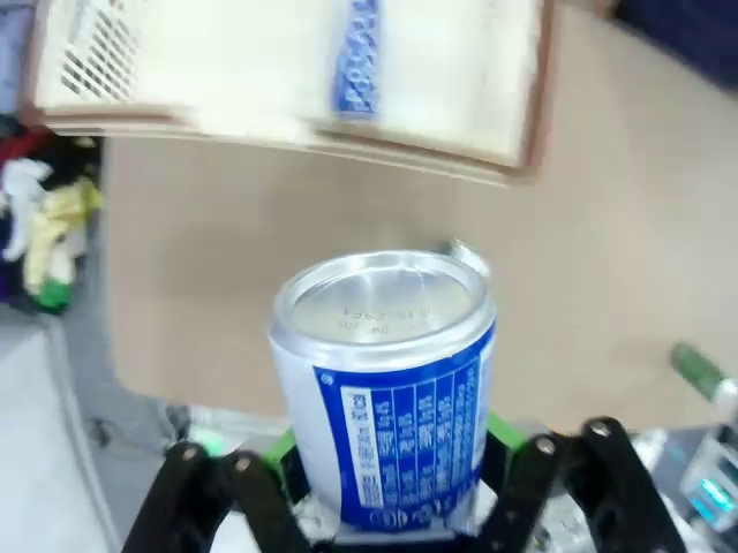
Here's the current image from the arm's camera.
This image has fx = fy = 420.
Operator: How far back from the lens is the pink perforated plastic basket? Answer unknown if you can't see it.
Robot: unknown
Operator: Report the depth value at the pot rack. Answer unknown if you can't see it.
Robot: unknown
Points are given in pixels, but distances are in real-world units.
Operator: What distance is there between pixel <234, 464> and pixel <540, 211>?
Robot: 47.1 cm
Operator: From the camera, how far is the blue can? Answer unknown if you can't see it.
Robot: 7.9 cm
